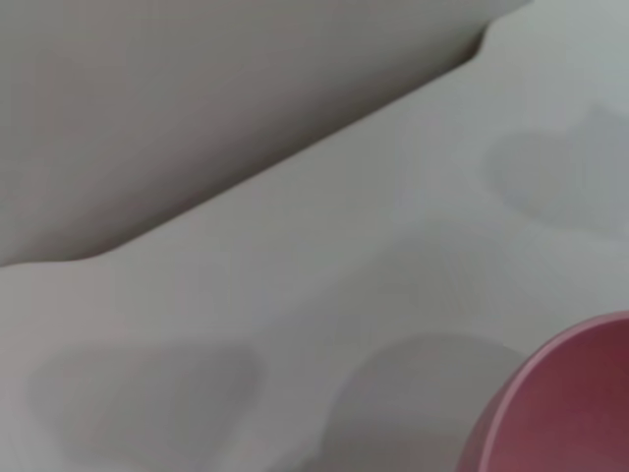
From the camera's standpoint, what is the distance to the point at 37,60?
0.248 m

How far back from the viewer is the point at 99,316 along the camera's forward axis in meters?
0.308

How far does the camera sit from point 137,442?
10.80 inches

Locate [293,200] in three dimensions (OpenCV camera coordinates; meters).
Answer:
(-0.009, -0.023, 0.362)

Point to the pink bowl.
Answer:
(565, 403)

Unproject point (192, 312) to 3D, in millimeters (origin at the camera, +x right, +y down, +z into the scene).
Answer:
(-61, 39, 314)

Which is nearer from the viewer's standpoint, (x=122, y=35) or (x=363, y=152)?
(x=122, y=35)

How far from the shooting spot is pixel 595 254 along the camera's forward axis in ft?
1.169

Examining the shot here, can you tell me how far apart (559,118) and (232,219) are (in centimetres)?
24.2

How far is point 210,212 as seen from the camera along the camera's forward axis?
1.154ft

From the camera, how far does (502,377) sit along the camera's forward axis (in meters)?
0.308

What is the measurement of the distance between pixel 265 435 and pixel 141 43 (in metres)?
0.189

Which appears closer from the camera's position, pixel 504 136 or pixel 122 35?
pixel 122 35

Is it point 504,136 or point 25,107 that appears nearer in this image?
point 25,107

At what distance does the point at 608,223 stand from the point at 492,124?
0.327 feet

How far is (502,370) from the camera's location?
30.9cm

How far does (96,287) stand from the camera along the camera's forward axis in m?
0.317

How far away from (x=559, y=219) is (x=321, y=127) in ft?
0.545
